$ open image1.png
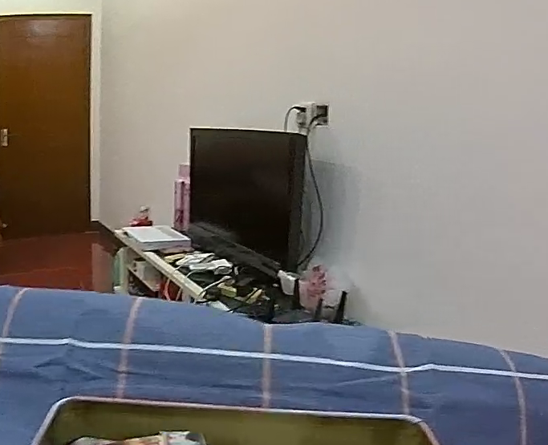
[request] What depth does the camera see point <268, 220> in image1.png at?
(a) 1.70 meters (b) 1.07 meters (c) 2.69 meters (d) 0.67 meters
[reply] (a) 1.70 meters
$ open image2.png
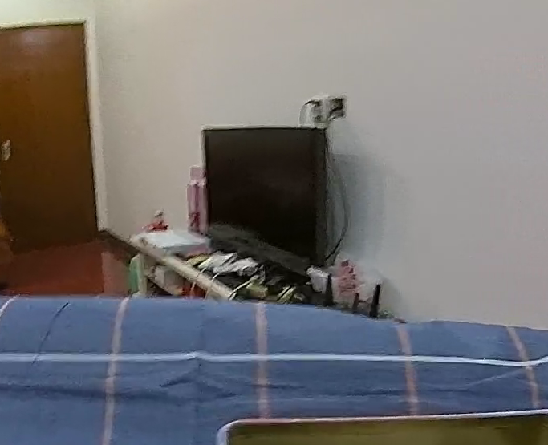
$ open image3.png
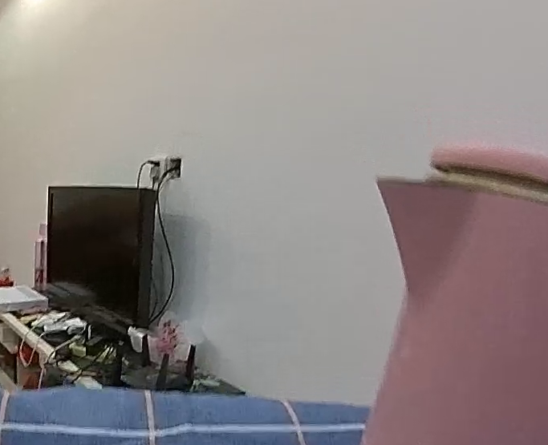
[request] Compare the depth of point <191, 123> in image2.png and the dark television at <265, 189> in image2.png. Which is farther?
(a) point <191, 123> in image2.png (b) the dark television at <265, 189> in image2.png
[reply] (a) point <191, 123> in image2.png
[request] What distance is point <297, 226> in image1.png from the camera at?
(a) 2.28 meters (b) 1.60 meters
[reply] (b) 1.60 meters
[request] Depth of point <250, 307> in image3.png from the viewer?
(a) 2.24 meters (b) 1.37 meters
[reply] (b) 1.37 meters
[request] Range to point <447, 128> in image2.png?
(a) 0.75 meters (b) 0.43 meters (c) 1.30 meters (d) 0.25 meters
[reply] (c) 1.30 meters
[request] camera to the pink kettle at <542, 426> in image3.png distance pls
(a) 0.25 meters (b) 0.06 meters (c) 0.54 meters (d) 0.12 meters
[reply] (d) 0.12 meters
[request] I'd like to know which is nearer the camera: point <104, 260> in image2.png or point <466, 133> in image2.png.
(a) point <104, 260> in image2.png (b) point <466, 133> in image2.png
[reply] (b) point <466, 133> in image2.png
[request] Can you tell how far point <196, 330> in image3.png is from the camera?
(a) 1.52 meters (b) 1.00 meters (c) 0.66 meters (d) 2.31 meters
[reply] (a) 1.52 meters
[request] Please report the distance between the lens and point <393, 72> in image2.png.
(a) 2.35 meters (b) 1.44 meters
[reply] (b) 1.44 meters
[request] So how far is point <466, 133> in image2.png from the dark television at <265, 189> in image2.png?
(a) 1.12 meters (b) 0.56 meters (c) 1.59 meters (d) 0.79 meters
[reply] (d) 0.79 meters
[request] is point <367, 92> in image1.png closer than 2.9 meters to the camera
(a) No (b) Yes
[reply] (b) Yes
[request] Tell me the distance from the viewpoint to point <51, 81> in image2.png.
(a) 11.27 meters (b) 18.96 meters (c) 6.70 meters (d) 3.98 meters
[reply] (d) 3.98 meters
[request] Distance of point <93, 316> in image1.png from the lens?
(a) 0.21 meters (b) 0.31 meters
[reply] (b) 0.31 meters
